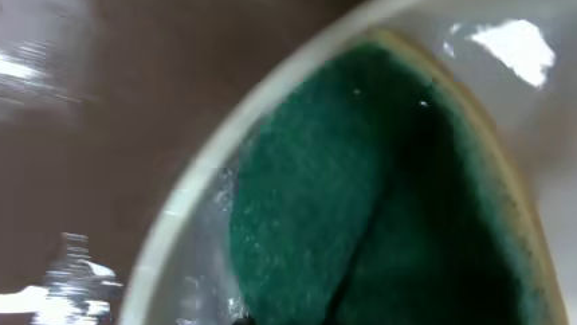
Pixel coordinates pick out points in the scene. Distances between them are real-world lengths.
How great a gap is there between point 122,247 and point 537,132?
3.81 inches

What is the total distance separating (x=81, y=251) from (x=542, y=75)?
10.8 cm

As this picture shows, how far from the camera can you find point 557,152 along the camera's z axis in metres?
0.101

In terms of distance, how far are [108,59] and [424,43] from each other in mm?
64

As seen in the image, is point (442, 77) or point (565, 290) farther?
point (565, 290)

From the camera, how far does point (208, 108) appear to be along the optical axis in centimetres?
8.9

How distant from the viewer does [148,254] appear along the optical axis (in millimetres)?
96

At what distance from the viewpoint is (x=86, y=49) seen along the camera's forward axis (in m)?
0.083

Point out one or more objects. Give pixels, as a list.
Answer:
- green scouring sponge [391,227]

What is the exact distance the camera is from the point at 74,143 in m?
0.088

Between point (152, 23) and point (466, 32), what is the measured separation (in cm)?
6.4

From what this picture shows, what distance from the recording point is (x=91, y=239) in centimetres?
9.4

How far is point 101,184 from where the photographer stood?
0.299 ft

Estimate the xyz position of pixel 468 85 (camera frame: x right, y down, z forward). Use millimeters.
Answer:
(39, -17, 94)

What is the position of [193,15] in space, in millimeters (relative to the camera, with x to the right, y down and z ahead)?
(-18, -28, 85)

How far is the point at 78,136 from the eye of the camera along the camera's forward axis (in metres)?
0.088

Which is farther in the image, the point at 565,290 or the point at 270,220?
the point at 565,290
